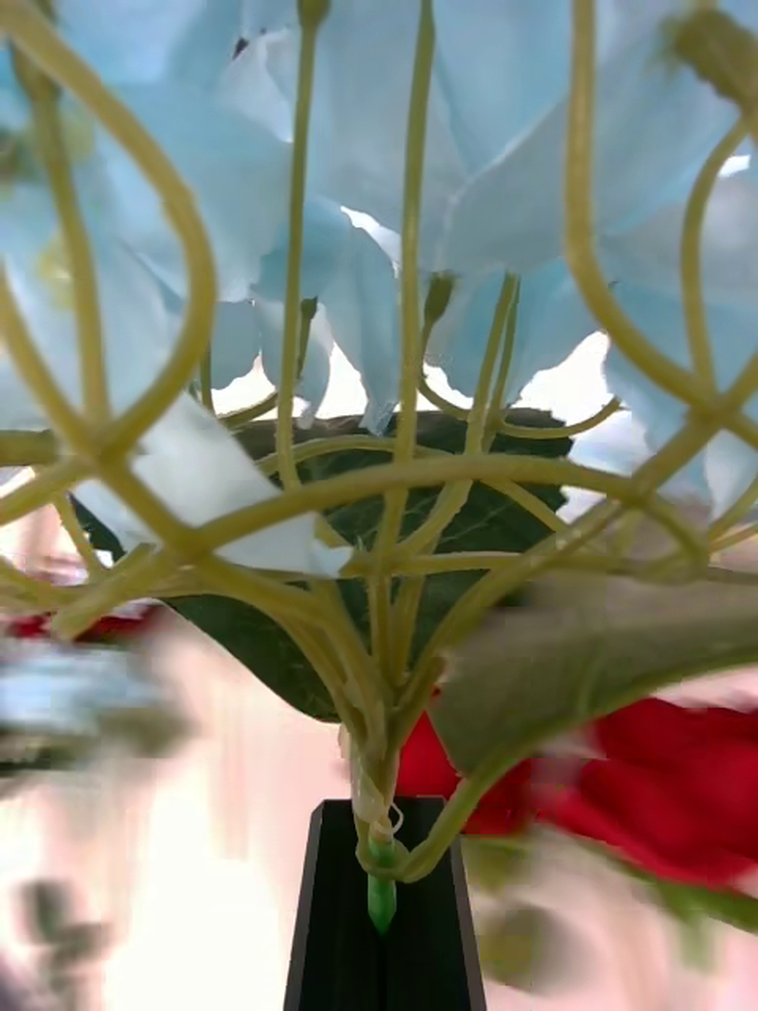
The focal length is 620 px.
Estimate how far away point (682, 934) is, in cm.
24.3
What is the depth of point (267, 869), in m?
0.383
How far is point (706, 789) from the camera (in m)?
0.198
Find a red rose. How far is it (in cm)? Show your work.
Pixel: (662, 787)
Edge pixels: (647, 870), (663, 702)
Span in pixels = √((663 − 647)² + (870 − 702)²) = 169 px
Actual span ≈ 5.7 cm
Depth = focal length × actual span ÷ span in pixels = 620 × 5.7 ÷ 169 = 20.9 cm
